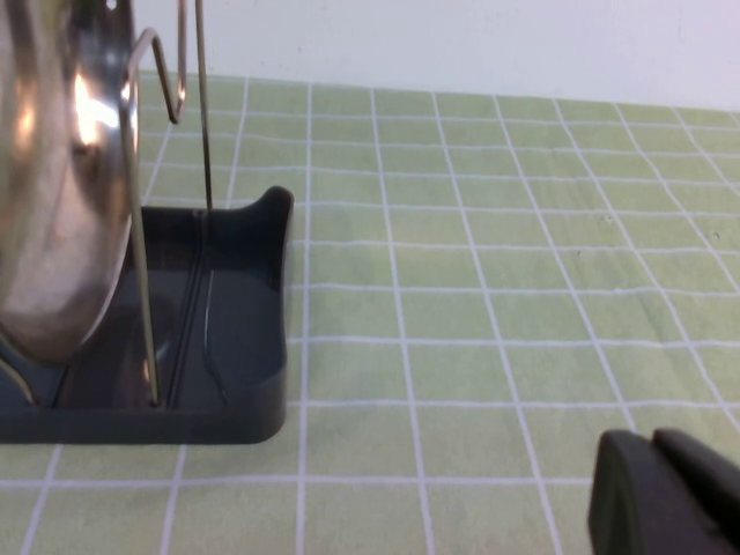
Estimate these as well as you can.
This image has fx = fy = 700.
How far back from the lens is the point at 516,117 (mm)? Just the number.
556
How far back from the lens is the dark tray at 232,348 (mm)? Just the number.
344
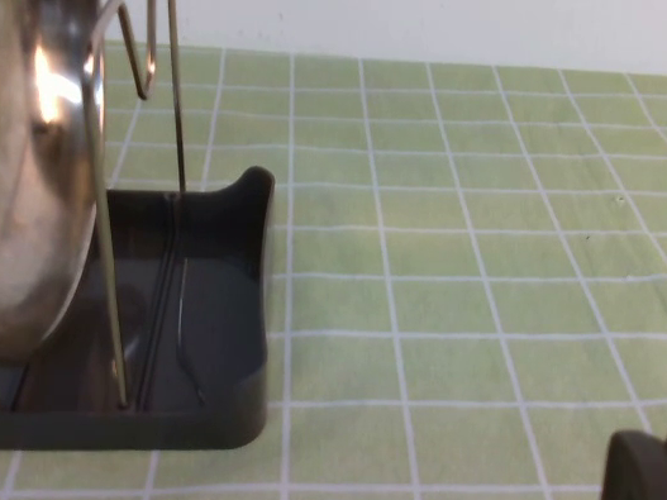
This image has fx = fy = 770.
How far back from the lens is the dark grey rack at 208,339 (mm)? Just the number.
346
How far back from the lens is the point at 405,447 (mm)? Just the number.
309
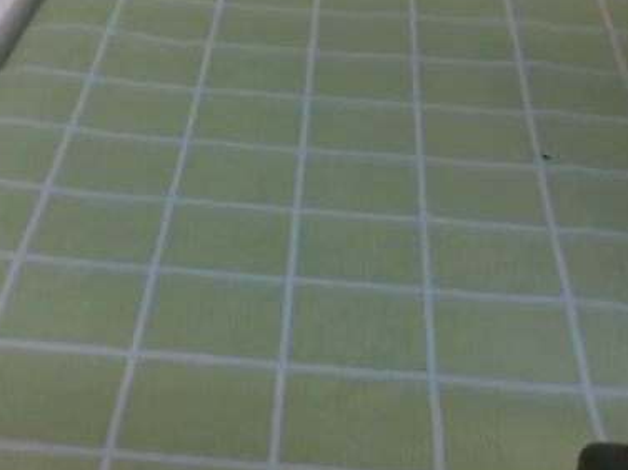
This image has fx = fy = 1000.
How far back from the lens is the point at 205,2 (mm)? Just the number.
499
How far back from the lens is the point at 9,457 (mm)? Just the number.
283
